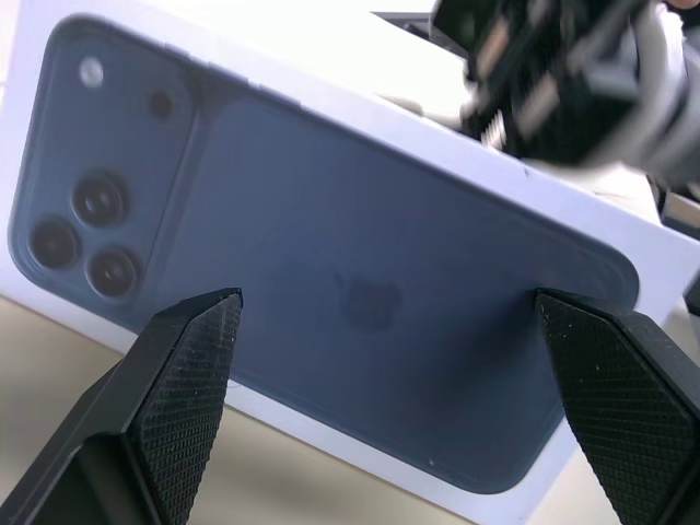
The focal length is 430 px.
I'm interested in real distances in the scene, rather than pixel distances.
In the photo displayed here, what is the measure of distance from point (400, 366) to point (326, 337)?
0.066 ft

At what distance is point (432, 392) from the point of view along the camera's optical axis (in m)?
0.110

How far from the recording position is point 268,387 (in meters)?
0.120

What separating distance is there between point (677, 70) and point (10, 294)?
226 millimetres

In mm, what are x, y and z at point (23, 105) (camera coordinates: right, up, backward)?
(-85, 42, -111)

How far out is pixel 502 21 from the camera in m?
0.162

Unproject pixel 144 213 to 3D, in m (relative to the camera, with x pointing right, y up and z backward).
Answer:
(-0.054, 0.013, -0.112)

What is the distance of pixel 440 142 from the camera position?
99 mm

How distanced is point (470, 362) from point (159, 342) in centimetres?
7.2

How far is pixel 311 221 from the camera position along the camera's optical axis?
0.106m

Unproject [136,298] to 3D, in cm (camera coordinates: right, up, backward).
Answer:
(-5.9, -0.9, -11.8)

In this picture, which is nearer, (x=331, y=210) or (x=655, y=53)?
(x=331, y=210)

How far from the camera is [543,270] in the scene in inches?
4.02

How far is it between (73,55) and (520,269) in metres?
0.123

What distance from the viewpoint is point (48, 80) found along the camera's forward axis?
4.27 inches

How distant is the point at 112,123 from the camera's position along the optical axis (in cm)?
10.9

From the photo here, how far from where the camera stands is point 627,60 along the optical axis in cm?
14.0

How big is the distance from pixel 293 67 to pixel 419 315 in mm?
67

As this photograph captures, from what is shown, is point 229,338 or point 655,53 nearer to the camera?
point 229,338

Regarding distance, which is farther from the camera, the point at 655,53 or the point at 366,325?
the point at 655,53
